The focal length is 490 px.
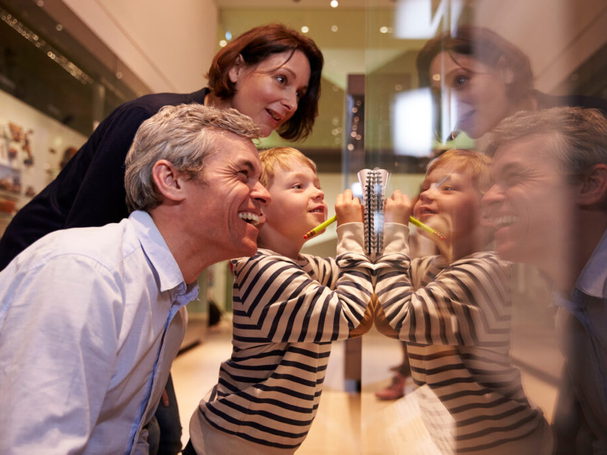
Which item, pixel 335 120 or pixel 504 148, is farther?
pixel 335 120

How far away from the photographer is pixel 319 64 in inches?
54.6

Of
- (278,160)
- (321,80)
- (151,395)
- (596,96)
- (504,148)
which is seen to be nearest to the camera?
(596,96)

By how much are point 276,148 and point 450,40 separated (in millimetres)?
529

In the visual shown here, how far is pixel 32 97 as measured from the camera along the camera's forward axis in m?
2.20

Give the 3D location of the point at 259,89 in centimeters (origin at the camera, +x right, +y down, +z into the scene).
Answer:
(-12, -37, 130)

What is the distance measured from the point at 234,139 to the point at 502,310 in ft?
2.04

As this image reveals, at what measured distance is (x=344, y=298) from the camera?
3.20 ft

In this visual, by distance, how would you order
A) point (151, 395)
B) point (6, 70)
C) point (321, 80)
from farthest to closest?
point (6, 70), point (321, 80), point (151, 395)

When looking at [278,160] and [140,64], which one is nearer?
[278,160]

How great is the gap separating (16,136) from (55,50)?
0.41 meters

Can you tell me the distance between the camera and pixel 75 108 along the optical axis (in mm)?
2427

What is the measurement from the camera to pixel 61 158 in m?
2.48

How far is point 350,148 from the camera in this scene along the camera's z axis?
136 cm

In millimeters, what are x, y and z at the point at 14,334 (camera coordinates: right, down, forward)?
(-407, 152, 697)

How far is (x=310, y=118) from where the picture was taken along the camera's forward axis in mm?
1384

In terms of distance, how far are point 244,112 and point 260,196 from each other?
38 centimetres

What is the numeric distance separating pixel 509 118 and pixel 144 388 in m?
0.79

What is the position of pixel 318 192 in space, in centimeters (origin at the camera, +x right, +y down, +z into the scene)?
(4, -8, 116)

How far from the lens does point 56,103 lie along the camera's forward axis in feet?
7.67

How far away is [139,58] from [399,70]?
5.77ft

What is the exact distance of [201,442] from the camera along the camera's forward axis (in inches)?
43.9

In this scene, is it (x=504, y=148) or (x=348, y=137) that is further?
(x=348, y=137)
